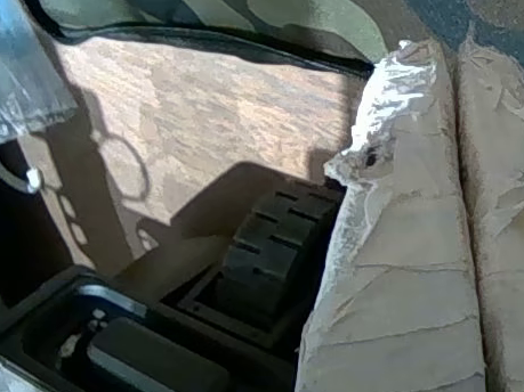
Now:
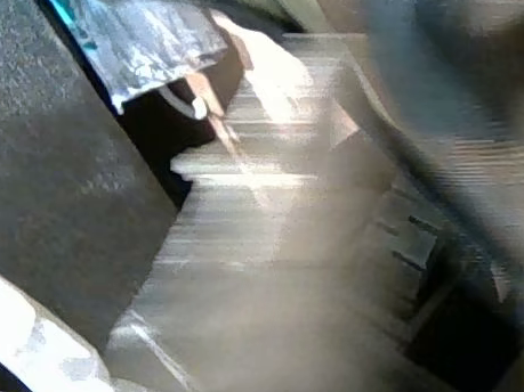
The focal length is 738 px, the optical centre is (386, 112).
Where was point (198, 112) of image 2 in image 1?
[31, 184]
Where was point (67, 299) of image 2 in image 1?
out of view
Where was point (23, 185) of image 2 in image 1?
out of view
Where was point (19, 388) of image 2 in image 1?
out of view
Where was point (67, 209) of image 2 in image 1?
out of view
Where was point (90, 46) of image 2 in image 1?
out of view
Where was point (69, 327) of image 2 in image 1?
out of view
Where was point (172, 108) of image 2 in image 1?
out of view
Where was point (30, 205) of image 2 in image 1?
out of view
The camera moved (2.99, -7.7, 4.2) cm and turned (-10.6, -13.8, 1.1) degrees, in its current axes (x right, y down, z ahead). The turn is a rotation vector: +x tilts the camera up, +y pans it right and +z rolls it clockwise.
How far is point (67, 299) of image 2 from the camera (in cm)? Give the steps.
In image 1: out of view, so can't triangulate
Depth: about 85.3 cm
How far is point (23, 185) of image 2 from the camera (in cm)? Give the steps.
In image 1: out of view, so can't triangulate
Depth: about 76.2 cm
